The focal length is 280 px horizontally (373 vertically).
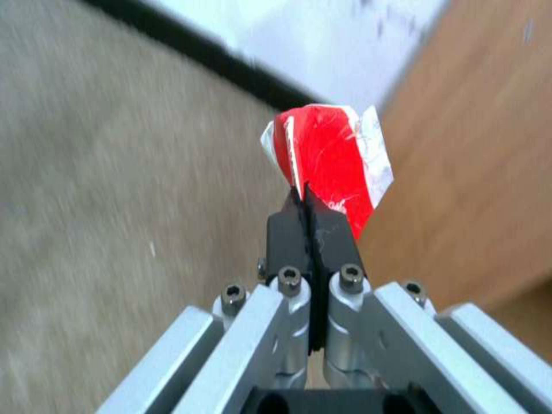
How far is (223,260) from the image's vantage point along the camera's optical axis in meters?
0.373

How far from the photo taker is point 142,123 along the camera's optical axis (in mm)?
419

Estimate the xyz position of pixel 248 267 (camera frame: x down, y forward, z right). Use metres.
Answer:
(0.061, 0.384, -0.039)

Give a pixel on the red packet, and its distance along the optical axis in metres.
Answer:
(327, 155), 0.151 metres

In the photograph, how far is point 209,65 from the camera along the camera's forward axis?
1.683ft

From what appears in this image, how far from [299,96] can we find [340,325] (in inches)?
18.60

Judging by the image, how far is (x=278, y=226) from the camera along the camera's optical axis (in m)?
0.121

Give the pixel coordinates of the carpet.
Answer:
[115,172]

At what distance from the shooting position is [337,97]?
52.7 centimetres

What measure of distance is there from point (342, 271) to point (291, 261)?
1.9 cm

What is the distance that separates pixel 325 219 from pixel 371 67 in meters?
0.435

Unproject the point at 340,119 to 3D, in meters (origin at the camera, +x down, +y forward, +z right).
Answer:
(-0.036, 0.153, 0.035)

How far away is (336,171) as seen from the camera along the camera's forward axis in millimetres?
153

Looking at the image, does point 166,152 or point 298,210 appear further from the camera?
point 166,152

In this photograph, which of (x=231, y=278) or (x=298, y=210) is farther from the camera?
(x=231, y=278)

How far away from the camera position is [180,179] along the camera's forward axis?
402 mm

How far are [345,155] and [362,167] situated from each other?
1.2 centimetres

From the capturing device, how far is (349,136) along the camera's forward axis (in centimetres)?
15.4
